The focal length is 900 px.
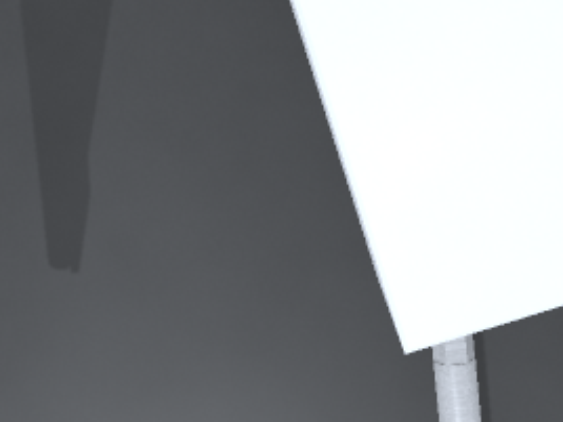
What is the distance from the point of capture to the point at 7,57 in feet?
0.595

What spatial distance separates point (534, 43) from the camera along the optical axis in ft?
0.432

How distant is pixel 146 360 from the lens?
19.2cm

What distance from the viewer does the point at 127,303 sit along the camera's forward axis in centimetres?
19.0

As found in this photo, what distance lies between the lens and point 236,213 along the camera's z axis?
0.186 metres
